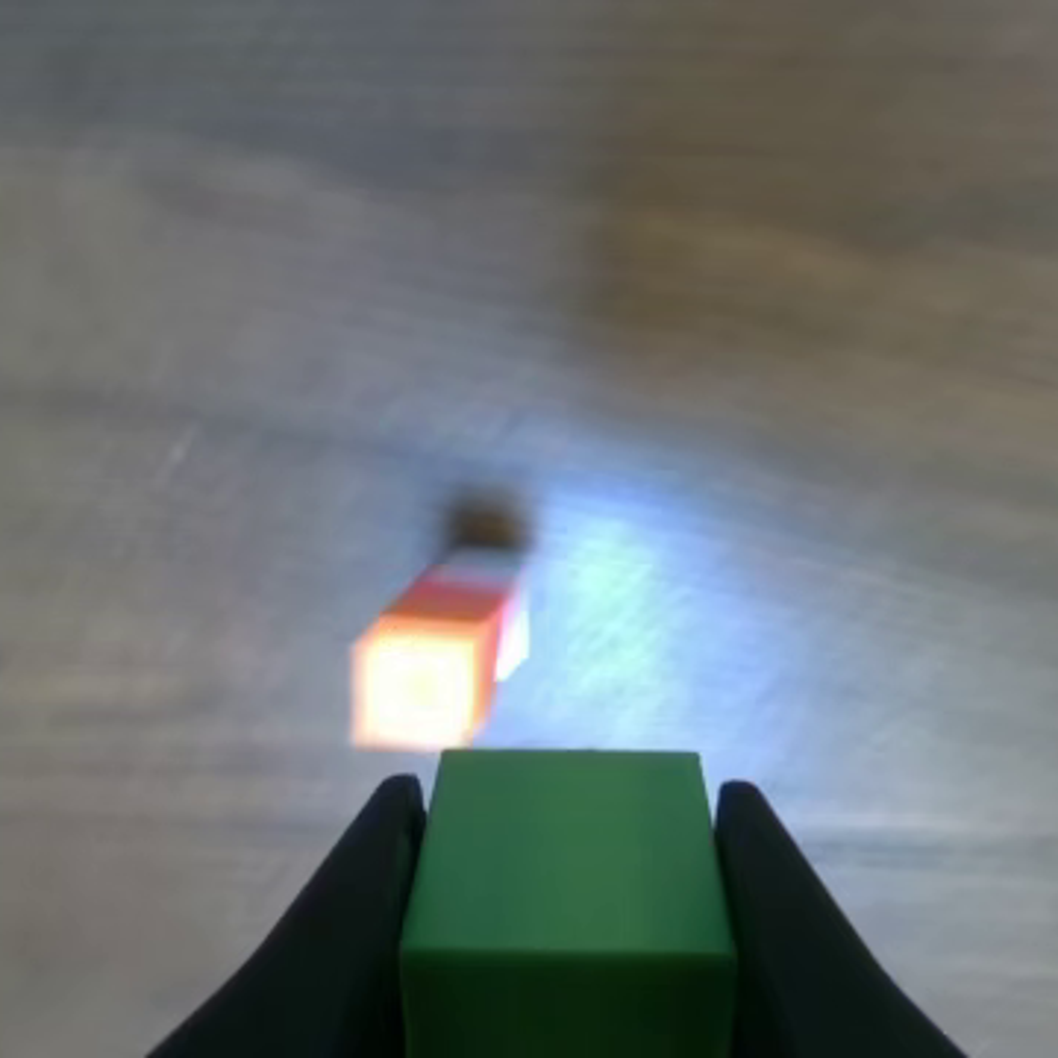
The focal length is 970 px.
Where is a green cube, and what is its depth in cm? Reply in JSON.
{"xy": [571, 953], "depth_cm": 7.5}
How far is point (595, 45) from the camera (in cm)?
26.5
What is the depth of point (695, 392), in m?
0.275
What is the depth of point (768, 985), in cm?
6.9
